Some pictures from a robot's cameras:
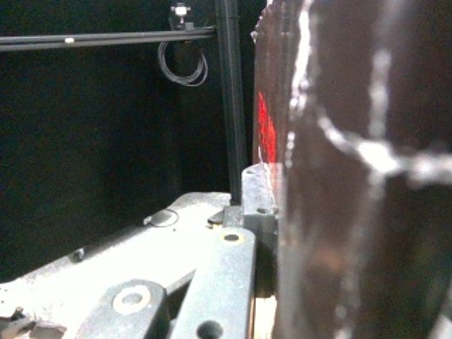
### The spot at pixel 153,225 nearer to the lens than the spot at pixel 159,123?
No

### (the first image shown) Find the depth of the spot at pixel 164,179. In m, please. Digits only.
1.75

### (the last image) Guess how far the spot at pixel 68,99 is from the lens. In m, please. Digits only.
1.28

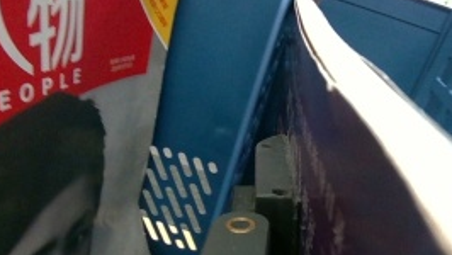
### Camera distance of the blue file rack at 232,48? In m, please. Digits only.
0.21

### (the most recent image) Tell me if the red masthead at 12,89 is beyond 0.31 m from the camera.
No

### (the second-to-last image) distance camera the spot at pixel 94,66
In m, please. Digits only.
1.30

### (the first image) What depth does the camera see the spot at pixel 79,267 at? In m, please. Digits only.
1.59

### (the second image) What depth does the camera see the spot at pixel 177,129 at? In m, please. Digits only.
0.24

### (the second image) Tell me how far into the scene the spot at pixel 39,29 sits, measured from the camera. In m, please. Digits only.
0.13

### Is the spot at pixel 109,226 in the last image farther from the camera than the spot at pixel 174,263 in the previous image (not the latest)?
No

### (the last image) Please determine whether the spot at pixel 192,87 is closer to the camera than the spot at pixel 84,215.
No

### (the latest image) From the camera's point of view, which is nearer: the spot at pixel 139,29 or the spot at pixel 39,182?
spot at pixel 39,182

